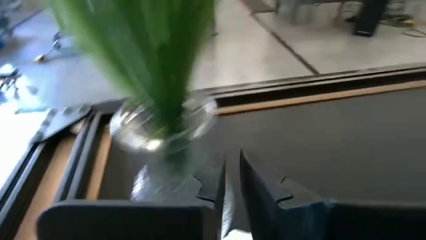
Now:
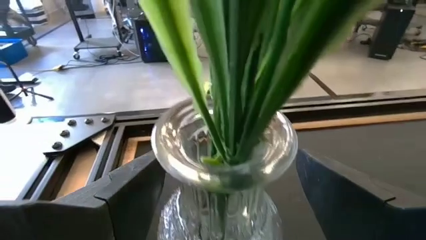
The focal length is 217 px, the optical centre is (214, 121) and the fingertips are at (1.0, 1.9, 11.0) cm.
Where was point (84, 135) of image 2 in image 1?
[63, 123]
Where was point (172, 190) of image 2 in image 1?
[142, 166]
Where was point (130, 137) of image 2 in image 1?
[107, 122]
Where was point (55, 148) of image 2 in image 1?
[37, 136]
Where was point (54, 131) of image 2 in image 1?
[36, 121]
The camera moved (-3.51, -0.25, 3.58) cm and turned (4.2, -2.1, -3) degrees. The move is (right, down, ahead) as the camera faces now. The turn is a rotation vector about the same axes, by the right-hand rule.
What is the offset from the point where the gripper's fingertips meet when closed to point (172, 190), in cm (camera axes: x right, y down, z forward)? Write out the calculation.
Same point in image 1: (142, 166)
Lens distortion: small
Without the rotation = (142, 166) rotated by (-4.2, 2.1, 3) degrees = (147, 179)
Shift in x = 147 − 172 = -25 px
Pixels from centre = 147 − 214 = -67 px
Depth = (focal length × move right − pixels from centre × move ahead) ÷ shift = (217 × (-3.51) − (-67) × 3.58) ÷ (-25) = (-761.67 − (-239.86)) ÷ (-25) = -521.81 ÷ (-25) = 20.9 cm
Right of the camera = (x − centre x) × depth ÷ focal length = (172 − 214) × 20.9 ÷ 217 = -4.0 cm
Down from the camera = (y − centre y) × depth ÷ focal length = (190 − 121) × 20.9 ÷ 217 = 6.6 cm
Offset = (right, down, depth) − fingertips = (-4.0, 6.6, 20.9) − (1.0, 1.9, 11.0) = (-5.0, 4.7, 9.9) cm
Is that point where the fingertips would close? no
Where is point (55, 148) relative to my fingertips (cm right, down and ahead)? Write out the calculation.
Same point in image 1: (37, 136)
Lens distortion: small
Without the rotation = (37, 136) rotated by (-4.2, 2.1, 3) degrees = (48, 143)
Shift in x = 48 − 55 = -7 px, too small to triangulate
Depth ≈ 23.1 cm
Right of the camera ≈ -17.2 cm
Down from the camera ≈ 2.8 cm
Offset = (right, down, depth) − fingertips = (-17.2, 2.8, 23.1) − (1.0, 1.9, 11.0) = (-18.2, 0.9, 12.1) cm
Is that point where the fingertips would close? no
